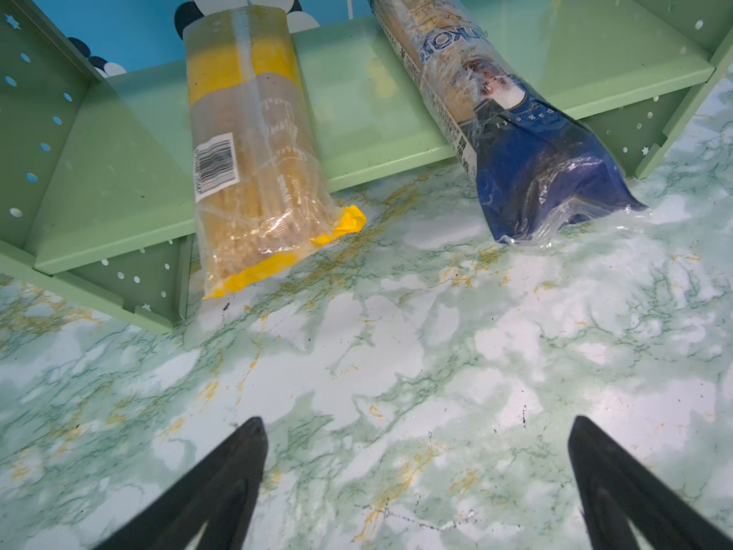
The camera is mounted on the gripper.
- checking depth order, the yellow bag seen at x=251, y=156 or the blue-end bag seen at x=528, y=146 nearer the camera? Use a full sentence.
- When the yellow bag seen at x=251, y=156 and the blue-end bag seen at x=528, y=146 are compared by distance to the camera, the closer is the blue-end bag.
- At what distance from the camera does the surface at x=435, y=139 appear, in centimetres? No need to be exact. Use a full sentence.
- The camera sees the surface at x=435, y=139 at a depth of 21 centimeters.
- Please identify which of the surface at x=706, y=192 and the surface at x=564, y=416 is nearest the camera. Use a full sentence.
- In the comparison between the surface at x=706, y=192 and the surface at x=564, y=416, the closer to the camera is the surface at x=564, y=416.
- the depth at the surface at x=132, y=58, in centimetres? No need to be exact. Use a full sentence.
- The surface at x=132, y=58 appears at a camera distance of 41 centimeters.
- Assess if the surface at x=458, y=323 is at a larger distance from the camera than the surface at x=361, y=496.
- Yep.
- Find the distance between the yellow bag seen at x=251, y=156 and the blue-end bag seen at x=528, y=146. Answer in centimetres. No need to be exact. Use a full sentence.
- The vector from the yellow bag seen at x=251, y=156 to the blue-end bag seen at x=528, y=146 has a length of 14 centimeters.
